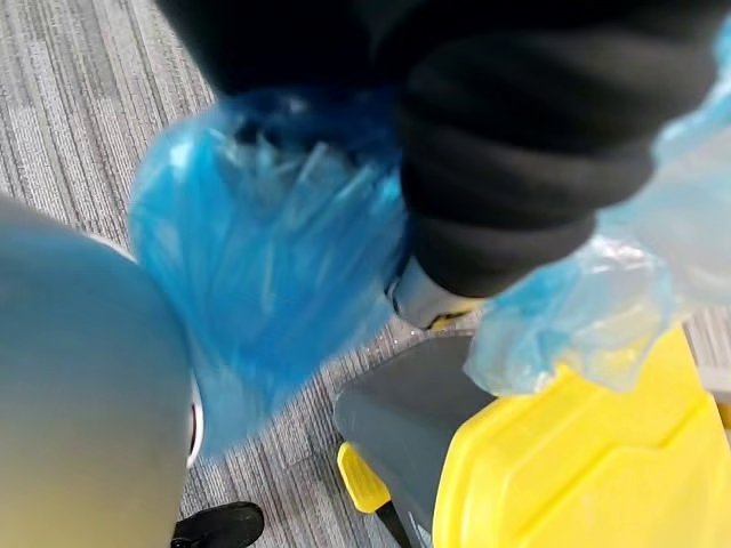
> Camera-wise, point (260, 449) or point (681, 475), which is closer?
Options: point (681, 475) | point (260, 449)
point (681, 475)
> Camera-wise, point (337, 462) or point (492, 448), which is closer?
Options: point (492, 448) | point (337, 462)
point (492, 448)
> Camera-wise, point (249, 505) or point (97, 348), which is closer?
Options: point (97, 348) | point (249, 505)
point (97, 348)
